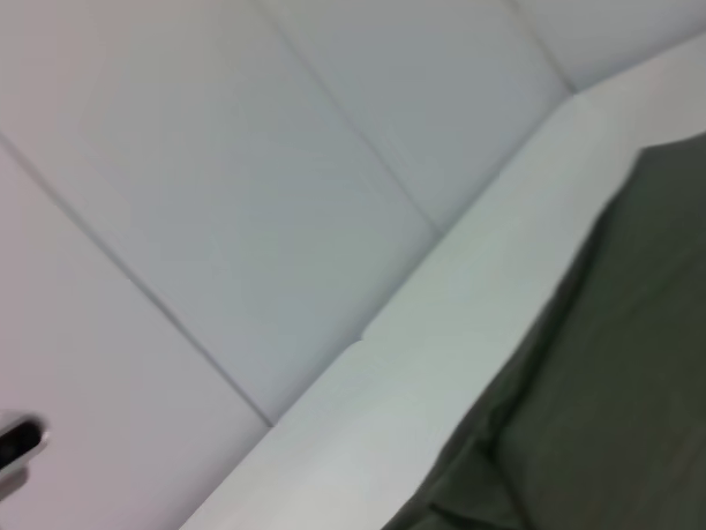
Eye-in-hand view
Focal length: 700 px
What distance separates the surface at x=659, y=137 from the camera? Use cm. 78.8 cm
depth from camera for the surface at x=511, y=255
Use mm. 808 mm
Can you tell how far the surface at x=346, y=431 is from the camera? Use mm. 728 mm
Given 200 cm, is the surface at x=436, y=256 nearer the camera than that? yes
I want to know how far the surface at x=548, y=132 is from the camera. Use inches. 43.9 in
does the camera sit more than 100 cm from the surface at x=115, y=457 no
